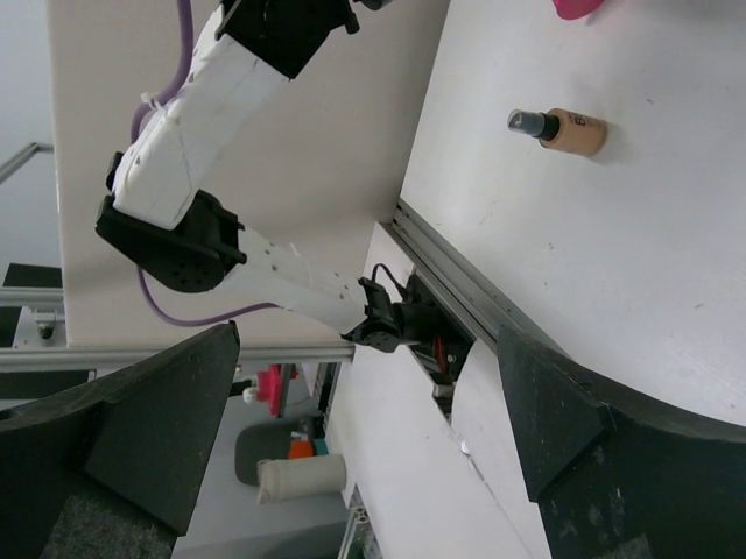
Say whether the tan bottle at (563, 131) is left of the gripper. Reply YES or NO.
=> NO
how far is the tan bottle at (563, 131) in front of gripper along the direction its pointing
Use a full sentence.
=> The gripper's remaining advance to be level with the tan bottle at (563, 131) is 28.2 cm.
